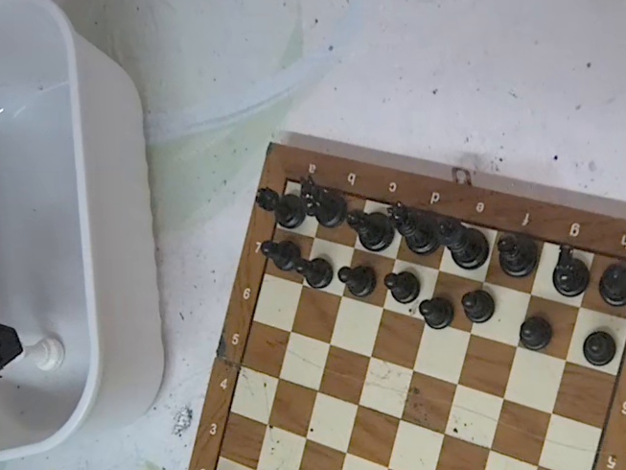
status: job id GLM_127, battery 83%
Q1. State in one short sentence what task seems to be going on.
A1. Game pieces seem to be being set up or put away.

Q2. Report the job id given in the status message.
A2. The job id is GLM_127.

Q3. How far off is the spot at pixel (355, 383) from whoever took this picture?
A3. approximately 34.6 centimetres

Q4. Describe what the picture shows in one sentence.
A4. A brown and cream chessboard with black pieces lined up along one end sits on a pale, stained surface next to a white plastic tub.

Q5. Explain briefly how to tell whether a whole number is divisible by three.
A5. A whole number is divisible by three if the sum of its digits is divisible by three.

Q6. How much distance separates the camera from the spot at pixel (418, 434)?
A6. approximately 32.2 centimetres

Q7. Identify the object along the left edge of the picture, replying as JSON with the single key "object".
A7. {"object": "white plastic tub"}

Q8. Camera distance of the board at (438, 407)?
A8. approximately 32.0 centimetres

